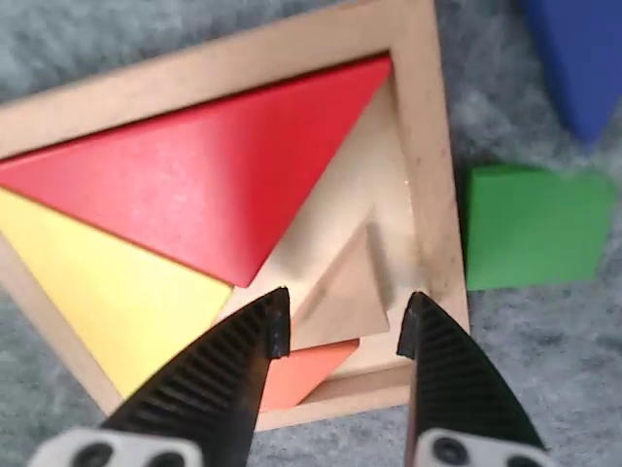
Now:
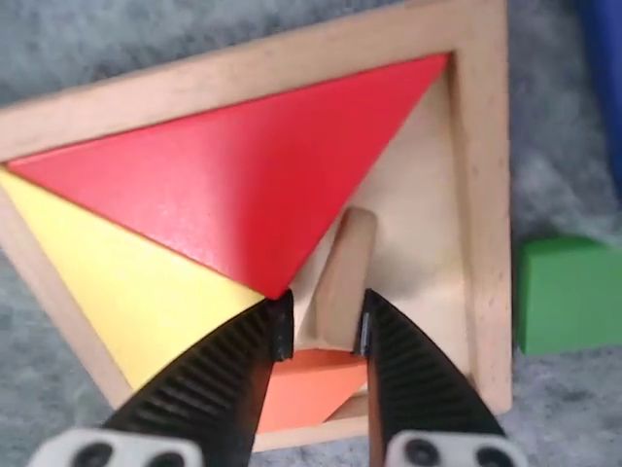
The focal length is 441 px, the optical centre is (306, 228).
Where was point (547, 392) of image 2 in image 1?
[523, 338]
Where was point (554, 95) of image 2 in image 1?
[478, 21]
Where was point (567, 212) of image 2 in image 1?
[509, 145]
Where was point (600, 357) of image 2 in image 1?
[569, 297]
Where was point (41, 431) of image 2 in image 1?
[27, 414]
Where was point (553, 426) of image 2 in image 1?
[532, 373]
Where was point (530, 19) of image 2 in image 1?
out of view
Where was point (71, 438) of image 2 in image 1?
on the gripper
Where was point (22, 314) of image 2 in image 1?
out of view
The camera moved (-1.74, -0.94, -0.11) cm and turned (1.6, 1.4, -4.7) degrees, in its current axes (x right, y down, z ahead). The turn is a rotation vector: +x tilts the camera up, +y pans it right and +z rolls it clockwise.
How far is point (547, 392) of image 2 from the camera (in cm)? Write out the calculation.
Match in image 1: (523, 338)
Lens distortion: small
Without the rotation = (523, 338) rotated by (-1.6, -1.4, 4.7) degrees = (501, 367)
Shift in x = 501 - 547 = -46 px
Pixels from centre = 501 - 306 = 195 px
Depth = (focal length · move right - pixels from centre · move ahead) / shift = (441 · (-1.74) - 195 · (-0.11)) / (-46) = (-767.34 - (-21.45)) / (-46) = -745.89 / (-46) = 16.2 cm
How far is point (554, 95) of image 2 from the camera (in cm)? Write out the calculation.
Match in image 1: (478, 21)
Lens distortion: small
Without the rotation = (478, 21) rotated by (-1.6, -1.4, 4.7) degrees = (479, 52)
Shift in x = 479 - 554 = -75 px
Pixels from centre = 479 - 306 = 173 px
Depth = (focal length · move right - pixels from centre · move ahead) / shift = (441 · (-1.74) - 173 · (-0.11)) / (-75) = (-767.34 - (-19.03)) / (-75) = -748.31 / (-75) = 10.0 cm
